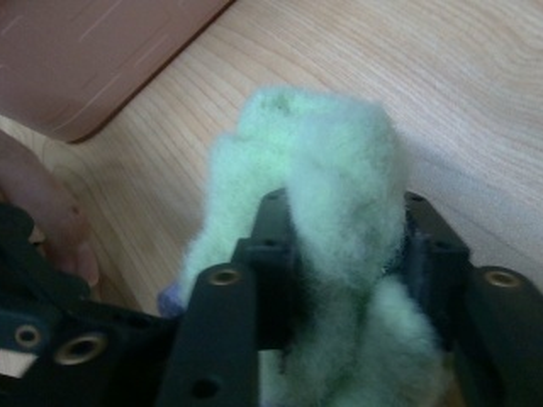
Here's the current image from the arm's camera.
[request] I'm trying to figure out how much farther back point (x=172, y=90) is than point (x=117, y=265). Any idea, in millimetres? A rough figure will do. Reply in plain English.
[reply] Looks like 31 mm.
[request] How far off is point (x=199, y=111) from whoever took this picture, in millimetres? A rough figure will do. Reply in plain English.
[reply] Somewhere near 182 mm.
[request] Find the distance between point (x=139, y=68) and the camera. Answer in millimetres. A rough figure will do. Reply in plain English.
[reply] Around 200 mm.
[request] Report the depth value at point (x=404, y=73). Answer in millimetres. A rough figure will do. Reply in plain English.
[reply] Roughly 135 mm from the viewpoint.
[request] What's the distance from my viewpoint to point (x=48, y=56), in millimetres? A rough figure will do. Reply in plain English.
[reply] The camera is 174 mm from point (x=48, y=56).
